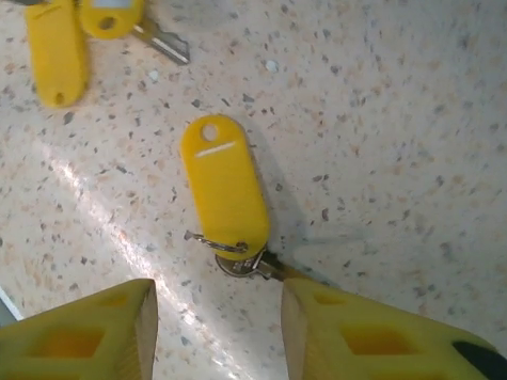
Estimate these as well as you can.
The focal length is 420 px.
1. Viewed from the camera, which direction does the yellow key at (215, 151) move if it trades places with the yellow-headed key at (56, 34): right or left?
left
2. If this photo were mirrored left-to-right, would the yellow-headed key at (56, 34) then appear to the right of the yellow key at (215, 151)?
yes
